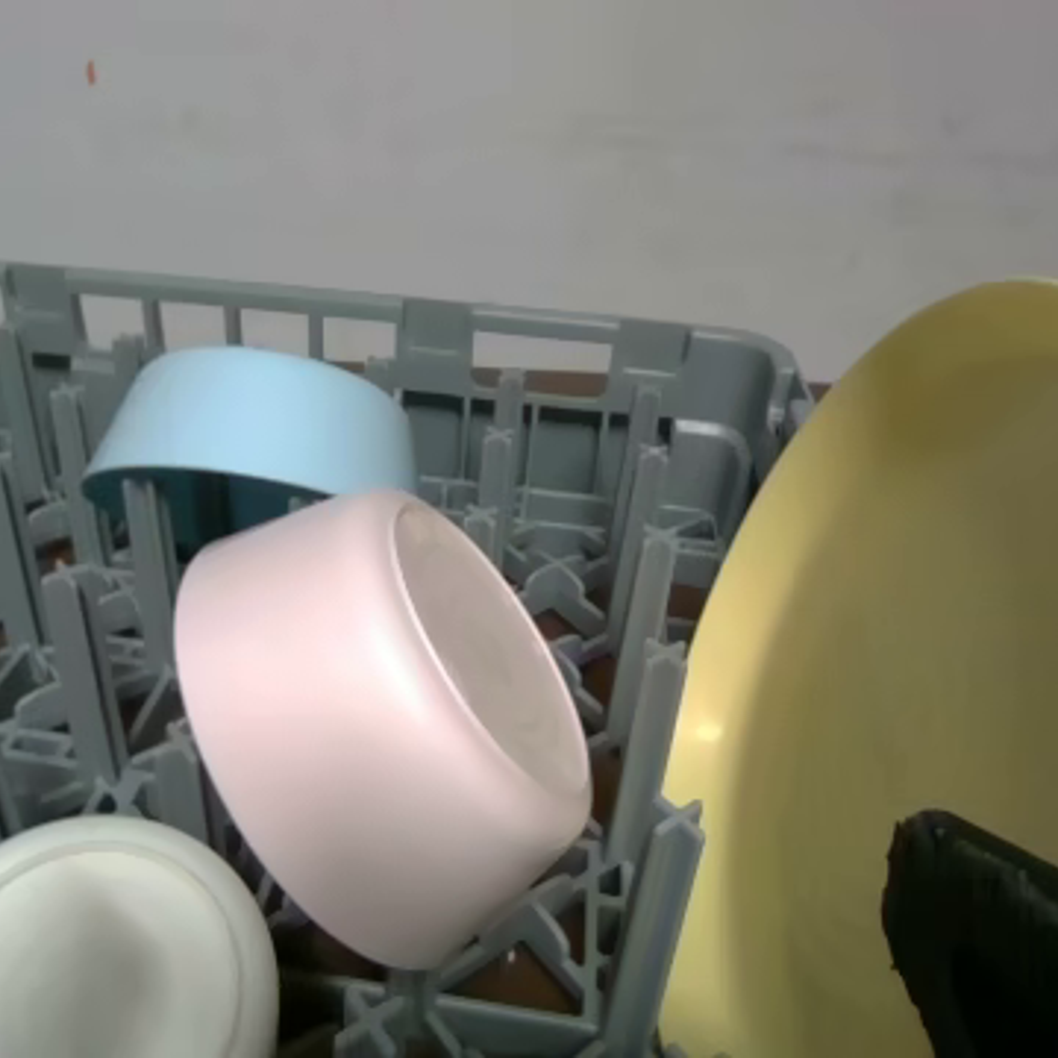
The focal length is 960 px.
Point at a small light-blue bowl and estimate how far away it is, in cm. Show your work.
Position in the image: (257, 430)
Endpoints: (86, 477), (387, 397)
Span in the image = √((387 - 86)² + (477 - 397)²) = 311 px
True span ≈ 9.1 cm
Depth = focal length · true span / span in the image = 960 · 9.1 / 311 = 28.1 cm
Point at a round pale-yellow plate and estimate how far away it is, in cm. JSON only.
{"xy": [983, 648], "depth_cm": 20.3}
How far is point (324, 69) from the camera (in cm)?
51.2
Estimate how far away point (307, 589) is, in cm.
18.9
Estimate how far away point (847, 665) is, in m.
0.24
